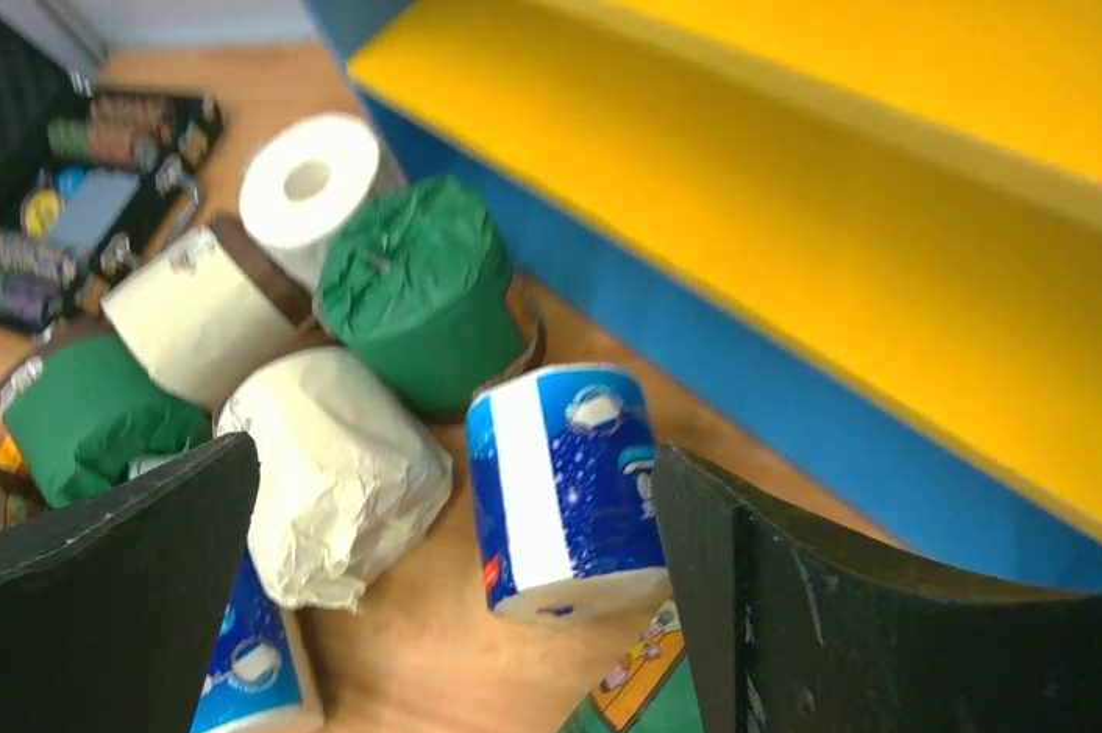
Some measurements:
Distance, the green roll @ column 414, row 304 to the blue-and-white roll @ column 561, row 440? Approximately 11.4 centimetres
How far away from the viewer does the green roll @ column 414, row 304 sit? Approximately 37.4 centimetres
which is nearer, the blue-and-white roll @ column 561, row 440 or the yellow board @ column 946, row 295 The yellow board
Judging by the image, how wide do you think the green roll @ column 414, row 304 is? Approximately 13.5 centimetres
